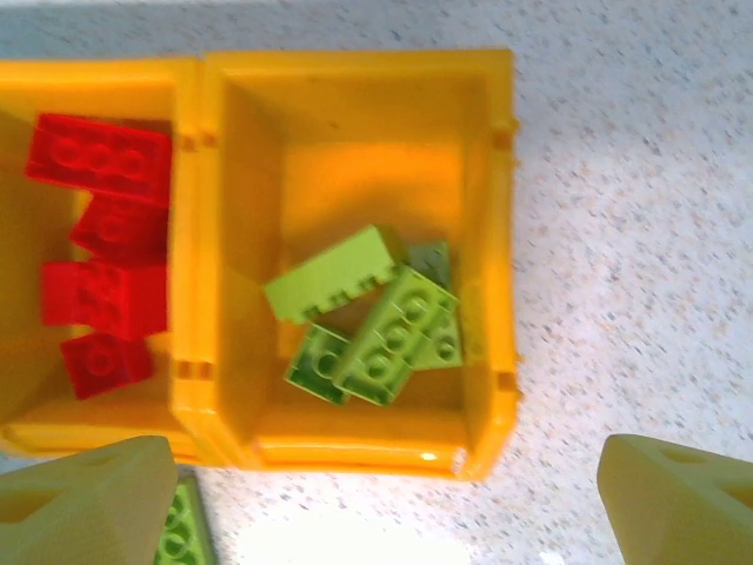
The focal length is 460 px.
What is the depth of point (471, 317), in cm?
20.1
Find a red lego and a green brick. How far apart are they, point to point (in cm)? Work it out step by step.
Red lego: at (111, 159), depth ≈ 21.3 cm
Green brick: at (361, 264), depth ≈ 20.3 cm
Gap across the image ≈ 12.8 cm
Depth gap = 21.3 − 20.3 = 1.0 cm
Distance = √(gap across the image² + depth gap²) = √(12.8² + 1.0²) = 12.8 cm
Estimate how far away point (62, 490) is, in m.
0.068
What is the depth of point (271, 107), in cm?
20.4
